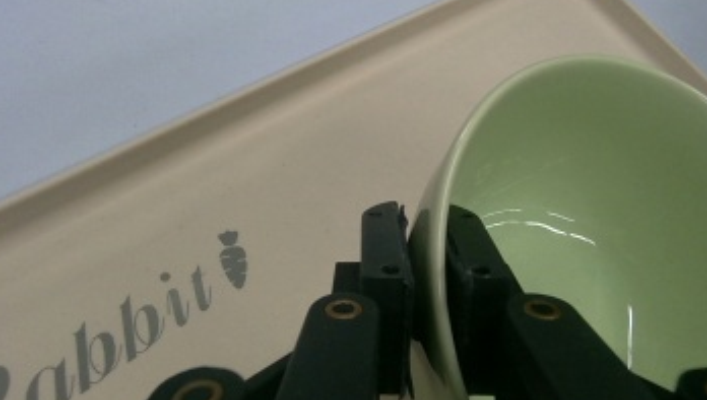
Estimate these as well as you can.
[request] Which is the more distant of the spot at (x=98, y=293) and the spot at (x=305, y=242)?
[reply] the spot at (x=305, y=242)
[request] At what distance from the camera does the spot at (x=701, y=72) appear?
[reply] 23.5 cm
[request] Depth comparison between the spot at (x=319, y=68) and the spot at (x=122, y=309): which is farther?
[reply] the spot at (x=319, y=68)
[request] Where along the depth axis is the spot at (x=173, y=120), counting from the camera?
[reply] 15.2 cm
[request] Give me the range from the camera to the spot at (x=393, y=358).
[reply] 7.6 cm
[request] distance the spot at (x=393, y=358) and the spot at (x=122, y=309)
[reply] 9.5 cm
